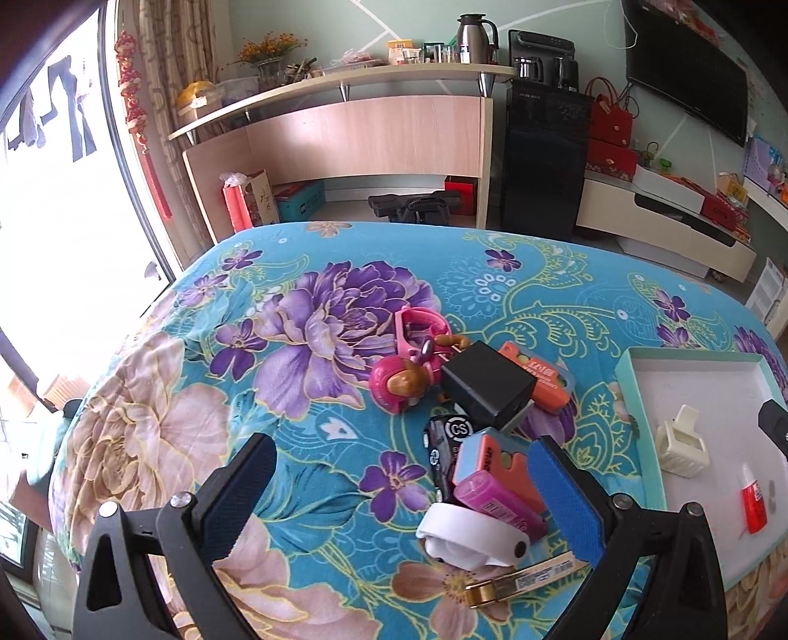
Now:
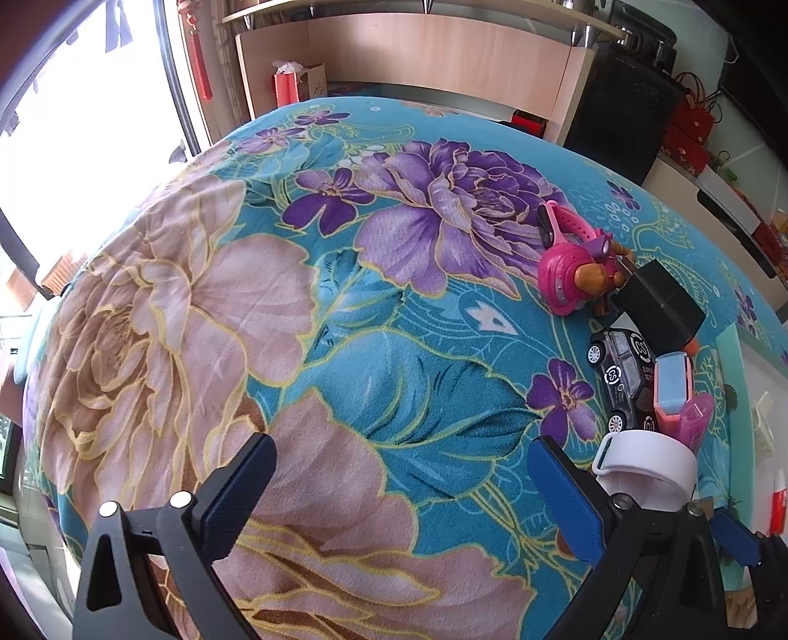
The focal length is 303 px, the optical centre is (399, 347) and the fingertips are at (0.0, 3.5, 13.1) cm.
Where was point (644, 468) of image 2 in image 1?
[436, 533]
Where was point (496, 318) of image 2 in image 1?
[342, 428]
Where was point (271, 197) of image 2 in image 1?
[201, 353]
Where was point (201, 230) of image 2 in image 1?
[160, 381]
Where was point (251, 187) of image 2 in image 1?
[187, 346]
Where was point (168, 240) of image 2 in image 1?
[140, 388]
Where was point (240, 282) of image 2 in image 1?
[187, 421]
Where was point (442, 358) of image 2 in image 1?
[301, 463]
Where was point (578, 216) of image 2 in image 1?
[434, 310]
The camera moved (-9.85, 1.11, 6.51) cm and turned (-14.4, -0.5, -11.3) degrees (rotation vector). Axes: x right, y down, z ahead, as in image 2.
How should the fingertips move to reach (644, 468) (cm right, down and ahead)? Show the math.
Match in image 1: (436, 533)
Lens distortion: too large to triangulate
Depth by eye ≈ 8.8 cm
Right of the camera ≈ 10.2 cm
Down from the camera ≈ 5.1 cm
Offset = (right, down, depth) - fingertips = (10.2, 5.1, 8.8) - (0.0, 3.5, 13.1) = (10.2, 1.6, -4.3) cm
Is that point where the fingertips would close? no
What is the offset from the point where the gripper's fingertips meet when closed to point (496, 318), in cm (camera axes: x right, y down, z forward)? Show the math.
Match in image 1: (342, 428)
Lens distortion: small
With the camera's turn undone = (342, 428) rotated by (14.4, 0.5, 11.3) degrees = (339, 338)
Shift in x = 339 - 496 = -157 px
Pixels from centre = 339 - 399 = -60 px
Depth = (focal length * move right - pixels from centre * move ahead) / shift = (303 * (-9.85) - (-60) * 6.51) / (-157) = (-2984.55 - (-390.6)) / (-157) = -2593.95 / (-157) = 16.5 cm
Right of the camera ≈ 5.5 cm
Down from the camera ≈ -1.6 cm
Offset = (right, down, depth) - fingertips = (5.5, -1.6, 16.5) - (0.0, 3.5, 13.1) = (5.5, -5.1, 3.4) cm
Is that point where the fingertips would close? no
